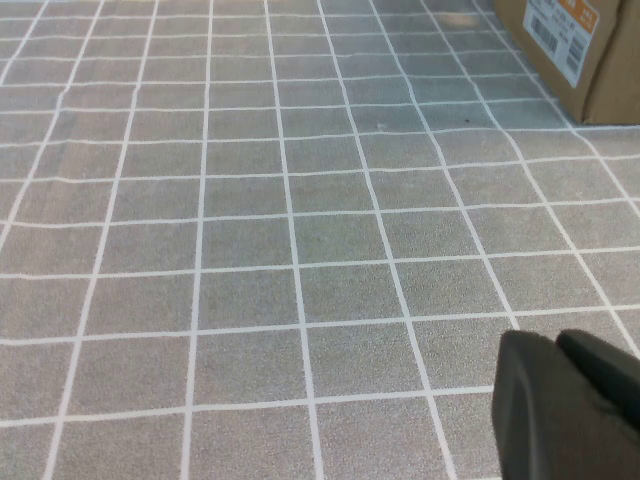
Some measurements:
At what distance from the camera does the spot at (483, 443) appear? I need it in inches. 9.3 in
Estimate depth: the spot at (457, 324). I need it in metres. 0.280 m
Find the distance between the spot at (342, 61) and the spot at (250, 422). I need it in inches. 12.7 in
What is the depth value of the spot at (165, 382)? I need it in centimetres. 25.3 cm
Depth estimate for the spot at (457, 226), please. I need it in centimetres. 33.1 cm
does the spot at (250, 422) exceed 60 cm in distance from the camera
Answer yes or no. no
